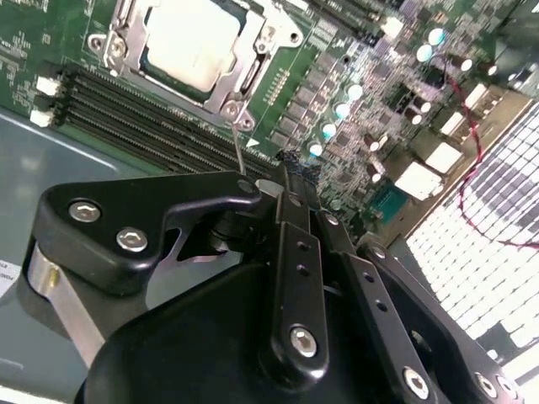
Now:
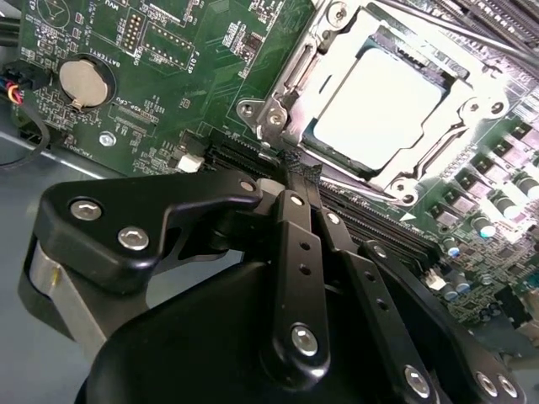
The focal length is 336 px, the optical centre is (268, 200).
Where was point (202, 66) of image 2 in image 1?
[54, 5]
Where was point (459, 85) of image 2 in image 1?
[252, 15]
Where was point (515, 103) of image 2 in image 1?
[308, 34]
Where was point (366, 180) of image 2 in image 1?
[202, 104]
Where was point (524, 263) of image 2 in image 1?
[364, 187]
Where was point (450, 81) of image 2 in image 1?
[244, 12]
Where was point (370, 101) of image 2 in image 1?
[185, 29]
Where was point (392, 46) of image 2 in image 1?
out of view
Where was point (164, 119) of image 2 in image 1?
[32, 53]
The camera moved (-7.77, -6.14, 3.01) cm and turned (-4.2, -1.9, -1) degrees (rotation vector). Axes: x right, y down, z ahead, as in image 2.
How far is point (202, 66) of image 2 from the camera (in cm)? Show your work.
Same point in image 1: (54, 5)
Lens distortion: small
With the camera's turn undone = (54, 5) rotated by (4.2, 1.9, 1) degrees = (64, -29)
Parallax in x = 64 - 202 = -138 px
Pixels from centre = 64 - 268 = -204 px
Depth = (focal length × move right - pixels from centre × move ahead) / parallax = (336 × (-7.77) - (-204) × 3.01) / (-138) = (-2610.72 - (-614.04)) / (-138) = -1996.68 / (-138) = 14.5 cm
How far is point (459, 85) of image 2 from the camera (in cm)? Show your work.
Same point in image 1: (252, 15)
Lens distortion: small
With the camera's turn undone = (252, 15) rotated by (4.2, 1.9, 1) degrees = (266, -18)
Parallax in x = 266 - 459 = -193 px
Pixels from centre = 266 - 268 = -2 px
Depth = (focal length × move right - pixels from centre × move ahead) / parallax = (336 × (-7.77) - (-2) × 3.01) / (-193) = (-2610.72 - (-6.02)) / (-193) = -2604.7 / (-193) = 13.5 cm
